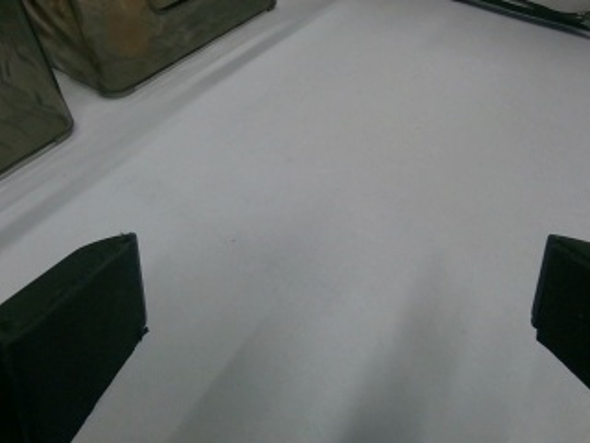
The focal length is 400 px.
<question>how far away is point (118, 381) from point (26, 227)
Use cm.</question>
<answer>7.4 cm.</answer>
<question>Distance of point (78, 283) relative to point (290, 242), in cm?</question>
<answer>9.7 cm.</answer>
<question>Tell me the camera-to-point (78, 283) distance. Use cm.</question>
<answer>6.8 cm.</answer>
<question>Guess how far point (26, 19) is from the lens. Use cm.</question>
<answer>14.9 cm.</answer>
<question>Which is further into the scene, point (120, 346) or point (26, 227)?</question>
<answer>Point (26, 227).</answer>
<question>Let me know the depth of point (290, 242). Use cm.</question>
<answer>15.8 cm.</answer>
